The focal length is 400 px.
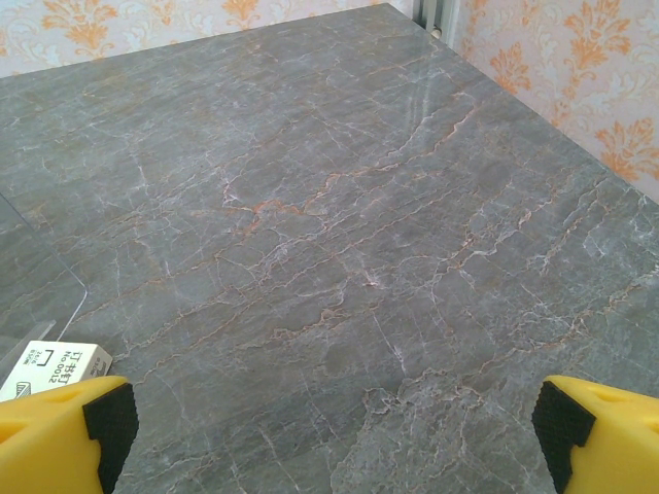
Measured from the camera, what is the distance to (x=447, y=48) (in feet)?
1.182

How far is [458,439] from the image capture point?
14.9 cm

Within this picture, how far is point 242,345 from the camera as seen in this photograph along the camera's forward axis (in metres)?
0.178

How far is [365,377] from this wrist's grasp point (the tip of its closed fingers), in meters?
0.077

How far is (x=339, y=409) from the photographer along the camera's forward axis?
15.8 centimetres

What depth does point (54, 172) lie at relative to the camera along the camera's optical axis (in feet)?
0.872

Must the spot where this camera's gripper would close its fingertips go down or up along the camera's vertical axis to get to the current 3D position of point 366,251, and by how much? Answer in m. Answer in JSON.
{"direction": "up", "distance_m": 0.031}

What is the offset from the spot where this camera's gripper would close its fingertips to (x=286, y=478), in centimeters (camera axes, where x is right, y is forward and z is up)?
(-1.7, 5.0, -4.9)

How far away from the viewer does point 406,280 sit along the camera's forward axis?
197 millimetres

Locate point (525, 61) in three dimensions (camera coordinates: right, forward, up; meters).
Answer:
(0.177, 0.367, 0.168)

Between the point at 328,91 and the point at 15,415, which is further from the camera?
the point at 328,91

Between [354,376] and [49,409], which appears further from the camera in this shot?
[354,376]

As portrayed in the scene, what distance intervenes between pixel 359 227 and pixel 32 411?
169 mm

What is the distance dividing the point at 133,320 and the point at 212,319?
38 millimetres

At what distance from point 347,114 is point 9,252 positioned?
22.7cm

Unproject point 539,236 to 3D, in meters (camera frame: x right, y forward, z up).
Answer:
(0.109, 0.212, 0.004)

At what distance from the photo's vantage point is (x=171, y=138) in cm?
28.6

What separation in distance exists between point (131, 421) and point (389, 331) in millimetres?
113

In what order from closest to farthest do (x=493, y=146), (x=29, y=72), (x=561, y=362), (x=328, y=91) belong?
1. (x=561, y=362)
2. (x=493, y=146)
3. (x=328, y=91)
4. (x=29, y=72)

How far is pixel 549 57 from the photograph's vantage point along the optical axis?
0.342 metres

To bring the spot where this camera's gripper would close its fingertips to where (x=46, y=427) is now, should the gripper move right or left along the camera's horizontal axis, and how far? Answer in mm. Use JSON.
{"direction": "left", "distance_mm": 49}

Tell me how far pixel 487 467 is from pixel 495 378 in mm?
35

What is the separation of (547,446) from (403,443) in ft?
0.232

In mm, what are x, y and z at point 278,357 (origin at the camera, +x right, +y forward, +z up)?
(-24, 174, -49)

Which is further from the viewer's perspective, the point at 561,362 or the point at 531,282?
the point at 531,282

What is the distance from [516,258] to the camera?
0.203 metres

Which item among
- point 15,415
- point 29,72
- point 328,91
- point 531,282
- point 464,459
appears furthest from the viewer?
point 29,72
